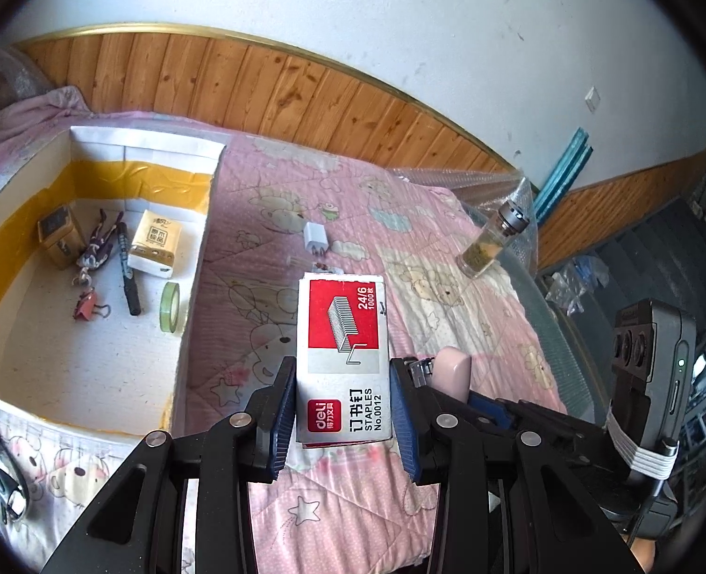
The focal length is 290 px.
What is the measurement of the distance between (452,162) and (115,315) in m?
0.916

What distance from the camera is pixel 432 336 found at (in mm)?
420

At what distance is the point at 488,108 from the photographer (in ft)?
2.218

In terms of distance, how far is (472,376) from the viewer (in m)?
0.402

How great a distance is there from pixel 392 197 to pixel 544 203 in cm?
74.9

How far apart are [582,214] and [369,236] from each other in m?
1.477

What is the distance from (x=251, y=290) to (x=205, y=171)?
15.5cm

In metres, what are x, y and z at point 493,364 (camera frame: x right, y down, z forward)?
(0.245, 0.133, 0.447)

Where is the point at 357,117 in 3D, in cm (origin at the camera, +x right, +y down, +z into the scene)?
(1.6, -42.6, 63.9)

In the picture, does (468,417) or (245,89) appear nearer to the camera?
(468,417)

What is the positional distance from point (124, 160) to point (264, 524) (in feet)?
1.344

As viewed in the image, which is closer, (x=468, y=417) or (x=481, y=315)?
(x=468, y=417)

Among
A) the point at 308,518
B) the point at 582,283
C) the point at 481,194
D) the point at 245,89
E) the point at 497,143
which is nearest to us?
the point at 308,518

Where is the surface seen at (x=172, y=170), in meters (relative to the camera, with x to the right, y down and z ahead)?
(-0.214, -0.140, 0.276)

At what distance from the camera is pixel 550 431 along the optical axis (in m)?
0.133

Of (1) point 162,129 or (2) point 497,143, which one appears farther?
(2) point 497,143

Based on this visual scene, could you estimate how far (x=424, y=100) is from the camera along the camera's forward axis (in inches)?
25.06

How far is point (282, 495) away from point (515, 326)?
574 millimetres

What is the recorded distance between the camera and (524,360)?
503 mm

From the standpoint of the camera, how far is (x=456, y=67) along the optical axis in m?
0.562

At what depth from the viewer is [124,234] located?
261mm

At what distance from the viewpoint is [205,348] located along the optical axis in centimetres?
25.0

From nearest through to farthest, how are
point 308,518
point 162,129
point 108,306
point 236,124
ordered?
point 308,518, point 108,306, point 162,129, point 236,124
